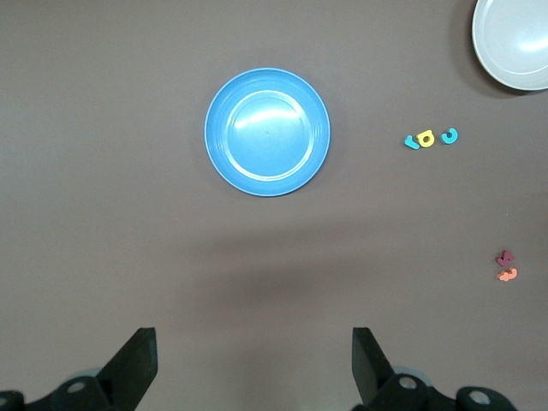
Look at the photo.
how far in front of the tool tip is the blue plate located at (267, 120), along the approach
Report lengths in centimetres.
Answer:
approximately 38.9 centimetres
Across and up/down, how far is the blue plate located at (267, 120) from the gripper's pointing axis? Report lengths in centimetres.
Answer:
left 0.5 centimetres / up 17.3 centimetres
